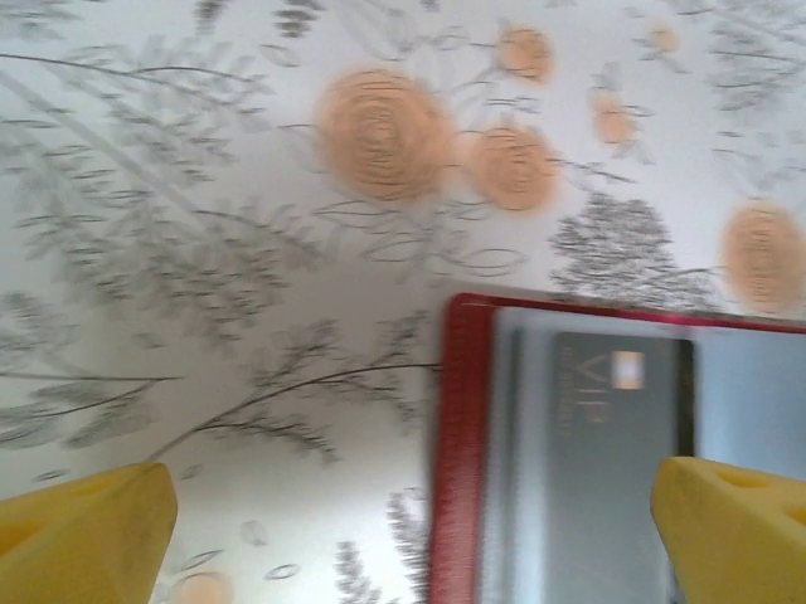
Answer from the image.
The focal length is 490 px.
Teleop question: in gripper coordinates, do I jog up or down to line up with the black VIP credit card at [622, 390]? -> Down.
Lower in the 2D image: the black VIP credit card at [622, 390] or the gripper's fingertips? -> The gripper's fingertips.
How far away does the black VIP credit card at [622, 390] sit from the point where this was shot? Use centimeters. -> Approx. 15.7 cm.
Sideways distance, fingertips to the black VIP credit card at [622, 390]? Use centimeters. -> 6.7 cm right.
